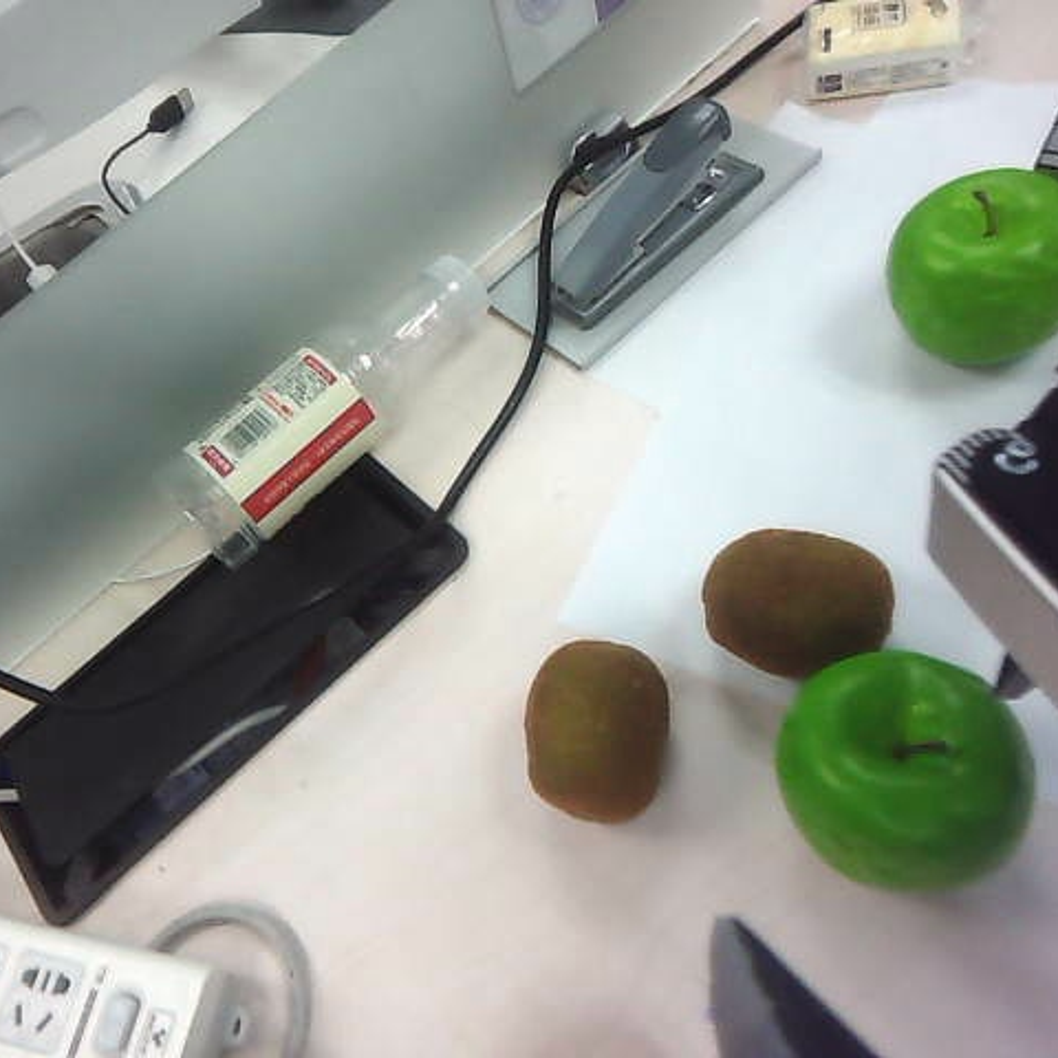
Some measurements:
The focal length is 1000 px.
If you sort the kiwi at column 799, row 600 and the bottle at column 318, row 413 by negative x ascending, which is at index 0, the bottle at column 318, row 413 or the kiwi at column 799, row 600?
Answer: the kiwi
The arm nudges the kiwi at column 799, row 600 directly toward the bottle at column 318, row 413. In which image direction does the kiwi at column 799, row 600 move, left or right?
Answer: left
